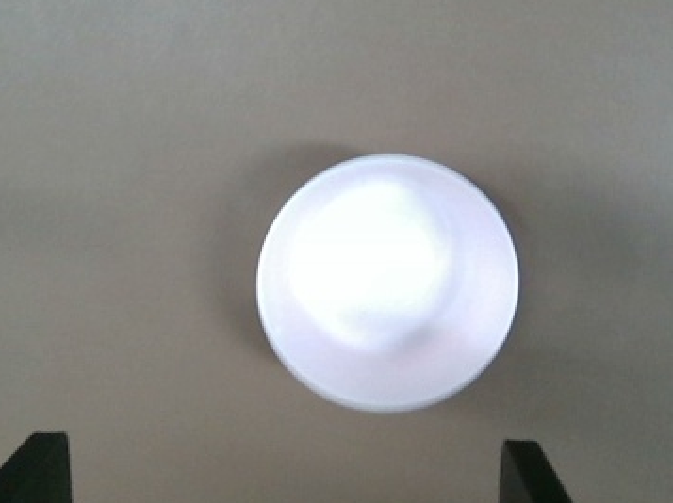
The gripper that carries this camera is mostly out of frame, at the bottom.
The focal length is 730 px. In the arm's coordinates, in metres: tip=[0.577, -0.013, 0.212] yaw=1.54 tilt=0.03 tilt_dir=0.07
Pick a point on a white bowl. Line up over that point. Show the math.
White bowl: pixel (387, 283)
Going straight down, the gripper lands at: (310, 283)
Error right in the picture ~ 0.038 m
Error up in the picture ~ -0.003 m
Picture right, in the arm's axes = (cos(yaw), sin(yaw)) = (cos(1.54), sin(1.54)) = (0.031, 1.000)
Picture up, in the arm's axes = (-sin(yaw), cos(yaw)) = (-1.000, 0.031)
Move = error right * picture right + error up * picture up = 0.038 * (0.031, 1.000) + (-0.003) * (-1.000, 0.031) = (0.004, 0.038) m
Goal = tip + move = (0.577, -0.013) + (0.004, 0.038) = (0.581, 0.025) m
Distance to move = sqrt(0.004**2 + 0.038**2) = 0.038 m
Lined up to begin with (within 0.02 m)? 0.038 >= 0.02, so no
